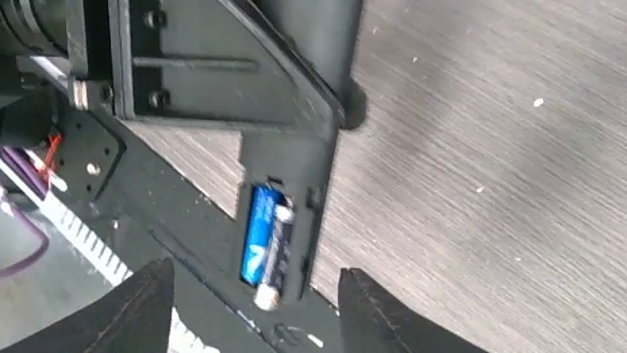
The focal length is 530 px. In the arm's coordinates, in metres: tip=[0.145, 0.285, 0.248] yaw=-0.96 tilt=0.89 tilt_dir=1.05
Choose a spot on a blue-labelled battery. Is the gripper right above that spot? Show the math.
Blue-labelled battery: pixel (266, 198)
Where the gripper would land: (422, 211)
Error right in the image ≈ -0.025 m
Error up in the image ≈ 0.018 m
Image right, in the arm's axes = (cos(yaw), sin(yaw)) = (cos(-0.96), sin(-0.96)) = (0.574, -0.819)
Image up, in the arm's axes = (-sin(yaw), cos(yaw)) = (0.819, 0.574)
Move = error right × image right + error up × image up = -0.025 × (0.574, -0.819) + 0.018 × (0.819, 0.574) = (0.000, 0.031) m
Goal = tip + move = (0.145, 0.285) + (0.000, 0.031) = (0.145, 0.316) m
Length of the move = √(0.000² + 0.031²) = 0.031 m
Lined up (within 0.02 m)? 0.031 ≥ 0.02, so no
